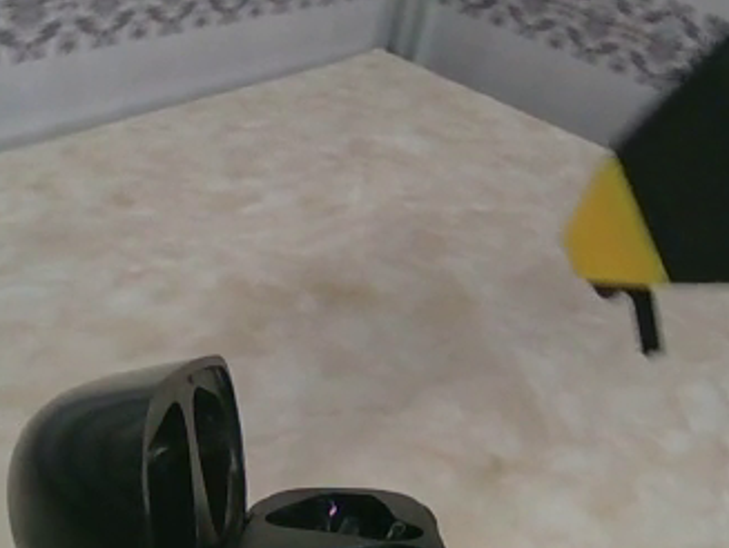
- depth of the spot at pixel (600, 263)
(A) 0.13m
(B) 0.23m
- B
- What's the spatial distance between the spot at pixel (716, 373) and the spot at pixel (525, 513)?
(A) 0.17m
(B) 0.36m
- A
- Tell me the distance from the viewpoint to the spot at pixel (59, 194).
(A) 0.49m
(B) 0.95m
(C) 1.85m
(D) 0.25m
- A
- Tell me if the spot at pixel (562, 335) is nearer to the camera than 0.32m.
(A) No
(B) Yes
- A
- distance camera the spot at pixel (525, 513)
(A) 0.52m
(B) 0.35m
(C) 0.78m
- B
- Of the two, the spot at pixel (172, 480) and the spot at pixel (315, 426), which one is farther back?
(A) the spot at pixel (172, 480)
(B) the spot at pixel (315, 426)
- B
- Please report the distance between the lens and the spot at pixel (716, 373).
(A) 0.28m
(B) 0.47m
- B
